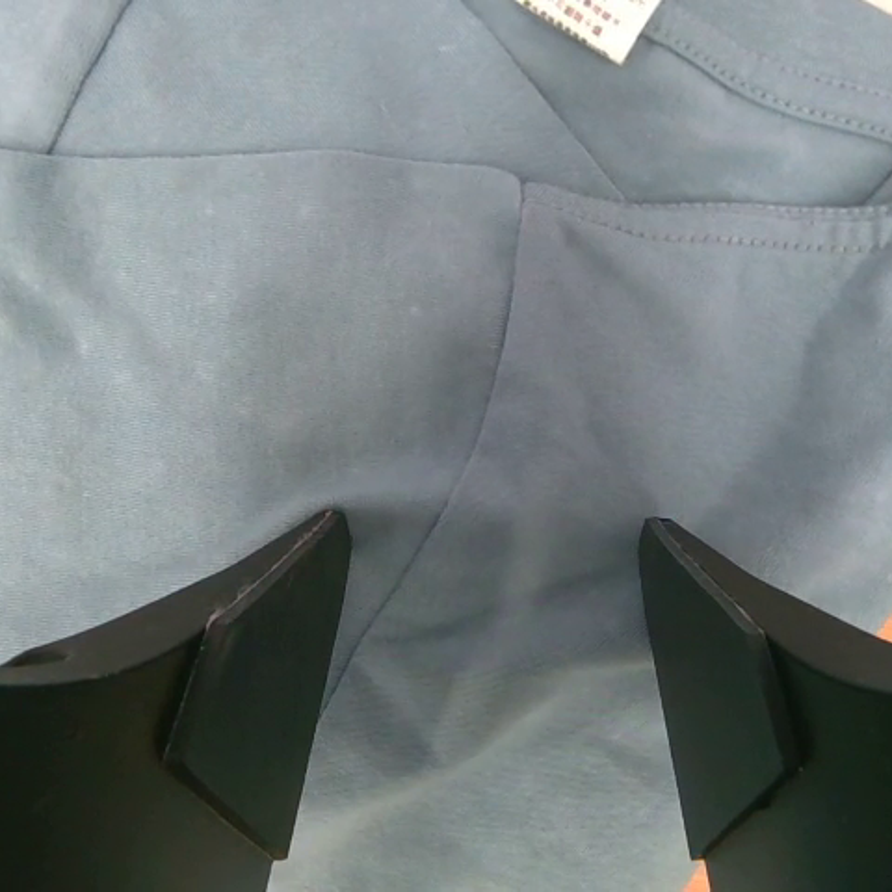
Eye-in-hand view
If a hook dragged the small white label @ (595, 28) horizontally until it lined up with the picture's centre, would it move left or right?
left

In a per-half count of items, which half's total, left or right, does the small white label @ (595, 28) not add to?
left

